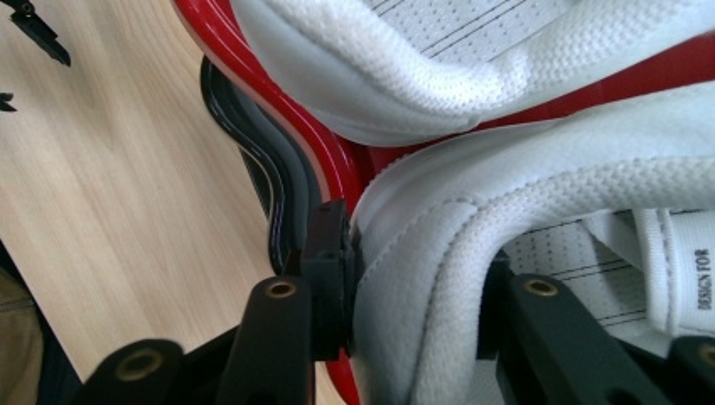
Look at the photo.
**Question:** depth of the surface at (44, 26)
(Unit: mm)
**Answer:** 287 mm

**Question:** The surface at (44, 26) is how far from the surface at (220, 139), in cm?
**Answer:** 18 cm

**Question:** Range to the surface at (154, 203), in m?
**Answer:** 0.41 m

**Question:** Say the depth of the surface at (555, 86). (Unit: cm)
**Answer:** 10 cm

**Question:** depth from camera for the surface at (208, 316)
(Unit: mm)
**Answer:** 434 mm

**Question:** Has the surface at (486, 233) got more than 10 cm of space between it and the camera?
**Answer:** no

